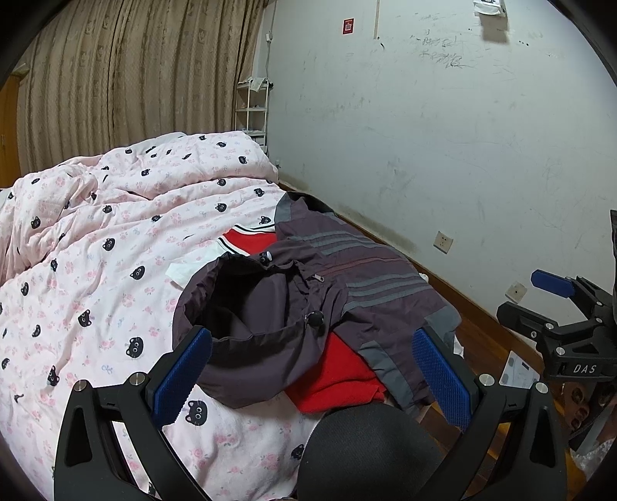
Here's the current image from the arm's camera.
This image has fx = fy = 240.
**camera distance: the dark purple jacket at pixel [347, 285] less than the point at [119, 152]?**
yes

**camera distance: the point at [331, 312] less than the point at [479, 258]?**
yes

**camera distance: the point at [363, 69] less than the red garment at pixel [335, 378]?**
no

